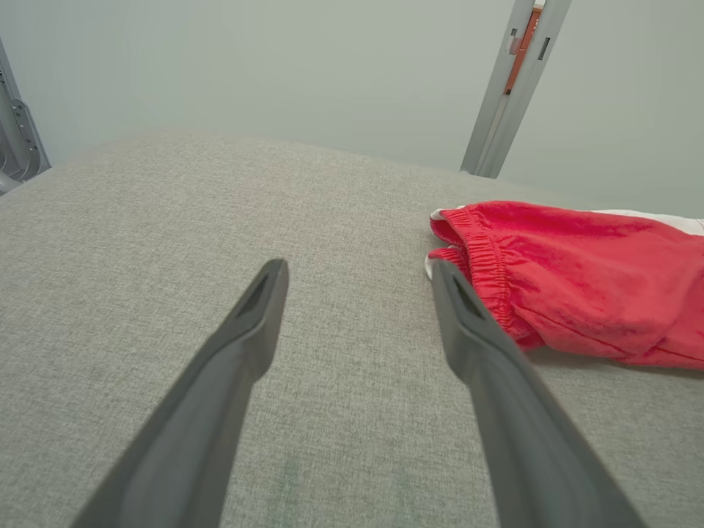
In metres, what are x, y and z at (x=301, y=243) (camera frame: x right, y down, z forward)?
(-0.038, -0.016, 0.272)

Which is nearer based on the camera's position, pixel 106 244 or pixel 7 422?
pixel 7 422

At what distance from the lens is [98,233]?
0.261m

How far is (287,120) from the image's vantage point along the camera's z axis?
0.728 metres

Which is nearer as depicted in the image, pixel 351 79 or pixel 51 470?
pixel 51 470

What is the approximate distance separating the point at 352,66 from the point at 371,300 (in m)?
0.568

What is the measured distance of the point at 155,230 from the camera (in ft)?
0.881

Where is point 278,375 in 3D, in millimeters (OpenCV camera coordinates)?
(-39, 60, 193)

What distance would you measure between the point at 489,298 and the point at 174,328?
7.03 inches

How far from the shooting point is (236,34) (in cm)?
63.6

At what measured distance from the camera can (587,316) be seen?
0.598 feet

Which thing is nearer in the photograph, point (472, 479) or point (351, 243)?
point (472, 479)

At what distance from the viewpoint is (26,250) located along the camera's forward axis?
0.244 metres

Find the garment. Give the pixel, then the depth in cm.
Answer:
[613,287], 20.6 cm

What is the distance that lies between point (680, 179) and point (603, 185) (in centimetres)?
14.8

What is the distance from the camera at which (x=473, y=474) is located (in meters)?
0.170

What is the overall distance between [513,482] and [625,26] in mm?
765

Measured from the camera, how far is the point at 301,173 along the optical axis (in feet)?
1.194
